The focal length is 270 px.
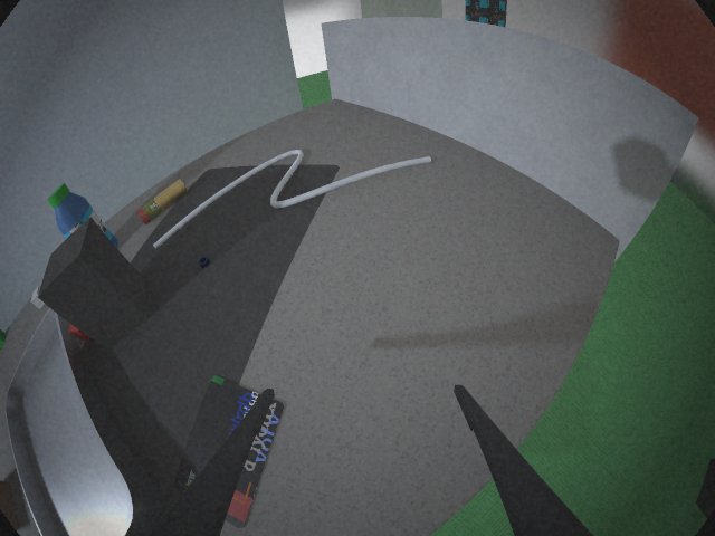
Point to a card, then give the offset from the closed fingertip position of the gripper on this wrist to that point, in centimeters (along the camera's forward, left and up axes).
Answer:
(215, 430), offset (1.1, 8.9, -4.0)

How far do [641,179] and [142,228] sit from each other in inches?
21.44

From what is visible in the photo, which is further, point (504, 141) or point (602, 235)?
point (504, 141)

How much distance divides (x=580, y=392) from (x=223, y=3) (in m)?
1.568

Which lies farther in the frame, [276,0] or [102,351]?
[276,0]

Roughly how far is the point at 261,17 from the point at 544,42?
21.92 inches

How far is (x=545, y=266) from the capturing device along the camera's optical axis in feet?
0.578

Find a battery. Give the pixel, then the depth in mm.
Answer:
(162,201), 262 mm

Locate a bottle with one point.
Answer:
(75,212)

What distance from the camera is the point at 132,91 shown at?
309 mm

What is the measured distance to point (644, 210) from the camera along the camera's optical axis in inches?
5.70

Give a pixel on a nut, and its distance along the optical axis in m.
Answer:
(203,261), 0.210 m

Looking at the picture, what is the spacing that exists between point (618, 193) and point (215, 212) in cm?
41.2

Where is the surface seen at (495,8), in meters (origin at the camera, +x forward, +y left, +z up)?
(1.032, -0.942, 1.773)

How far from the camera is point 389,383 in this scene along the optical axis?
0.460ft

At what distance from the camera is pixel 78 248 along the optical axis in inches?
4.50

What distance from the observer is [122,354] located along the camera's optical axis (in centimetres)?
15.7

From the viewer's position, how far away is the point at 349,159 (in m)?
0.287

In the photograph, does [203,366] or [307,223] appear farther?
[307,223]

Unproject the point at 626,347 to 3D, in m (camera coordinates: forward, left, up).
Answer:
(0.746, -1.231, -0.366)

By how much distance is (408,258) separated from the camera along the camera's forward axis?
0.632ft

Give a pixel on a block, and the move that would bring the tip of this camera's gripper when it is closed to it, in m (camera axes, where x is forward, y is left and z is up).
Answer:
[95, 286], offset (0.015, 0.194, 0.044)
